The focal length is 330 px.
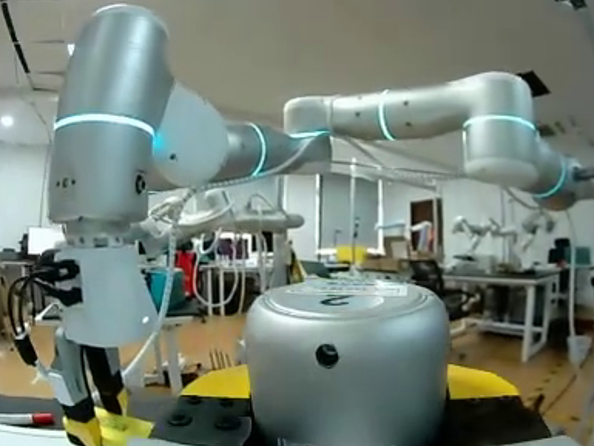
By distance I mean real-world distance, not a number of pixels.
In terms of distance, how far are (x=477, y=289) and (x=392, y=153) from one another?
2.409 metres

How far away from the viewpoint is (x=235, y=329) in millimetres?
3720

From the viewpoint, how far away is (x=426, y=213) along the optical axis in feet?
15.698

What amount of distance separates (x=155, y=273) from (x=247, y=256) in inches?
154.99

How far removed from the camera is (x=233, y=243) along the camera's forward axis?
5.011 m

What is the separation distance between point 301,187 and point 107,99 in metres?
5.152

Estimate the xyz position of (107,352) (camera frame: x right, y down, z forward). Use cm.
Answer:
(-19.5, 12.4, 26.8)

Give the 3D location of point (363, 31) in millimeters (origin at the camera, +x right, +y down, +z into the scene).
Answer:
(442, -1453, 2133)

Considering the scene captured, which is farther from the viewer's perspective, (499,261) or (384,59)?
(499,261)

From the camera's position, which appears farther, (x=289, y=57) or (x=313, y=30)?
(x=289, y=57)

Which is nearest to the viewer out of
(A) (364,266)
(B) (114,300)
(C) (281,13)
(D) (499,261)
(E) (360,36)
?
(B) (114,300)

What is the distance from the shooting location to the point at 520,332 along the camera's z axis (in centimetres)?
262.0

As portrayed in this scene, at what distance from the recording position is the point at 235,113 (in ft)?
12.687

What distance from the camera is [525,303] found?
8.965 feet

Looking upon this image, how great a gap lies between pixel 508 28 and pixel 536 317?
2.759 metres

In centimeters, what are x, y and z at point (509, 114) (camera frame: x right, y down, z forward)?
(31.5, -16.9, 39.9)

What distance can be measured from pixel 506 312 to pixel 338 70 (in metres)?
3.087

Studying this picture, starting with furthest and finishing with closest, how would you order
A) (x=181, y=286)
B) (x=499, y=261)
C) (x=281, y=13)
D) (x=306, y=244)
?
1. (x=306, y=244)
2. (x=499, y=261)
3. (x=281, y=13)
4. (x=181, y=286)

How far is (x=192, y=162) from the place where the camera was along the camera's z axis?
32.5cm

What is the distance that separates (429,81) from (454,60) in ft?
1.391

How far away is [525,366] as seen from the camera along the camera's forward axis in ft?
6.551

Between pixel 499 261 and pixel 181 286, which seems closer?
pixel 181 286

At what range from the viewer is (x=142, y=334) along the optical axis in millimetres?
238
